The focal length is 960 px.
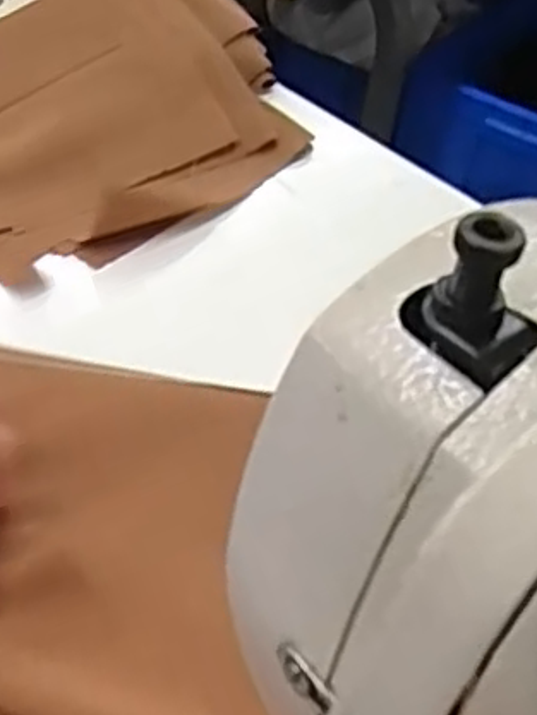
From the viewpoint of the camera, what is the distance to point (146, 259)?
1.665ft

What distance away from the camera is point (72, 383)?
0.418m

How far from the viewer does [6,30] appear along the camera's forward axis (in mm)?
576

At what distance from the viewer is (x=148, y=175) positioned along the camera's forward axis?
21.63 inches

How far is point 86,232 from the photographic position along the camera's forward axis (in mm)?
501

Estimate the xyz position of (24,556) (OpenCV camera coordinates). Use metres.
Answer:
(-0.091, 0.073, 0.356)

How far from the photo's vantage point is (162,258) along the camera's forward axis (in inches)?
20.02

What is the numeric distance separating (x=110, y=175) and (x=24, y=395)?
178mm

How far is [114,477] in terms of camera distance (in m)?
0.392

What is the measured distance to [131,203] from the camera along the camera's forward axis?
20.08 inches

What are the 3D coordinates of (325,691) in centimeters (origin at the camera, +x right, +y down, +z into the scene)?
(0.9, 5.8, 17.8)

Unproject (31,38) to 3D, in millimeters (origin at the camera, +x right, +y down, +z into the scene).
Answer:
(-148, -200, 574)

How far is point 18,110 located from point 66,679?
34.6 cm

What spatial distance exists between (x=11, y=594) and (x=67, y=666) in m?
0.037

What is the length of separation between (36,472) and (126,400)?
51 millimetres

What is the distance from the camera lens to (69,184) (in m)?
0.527
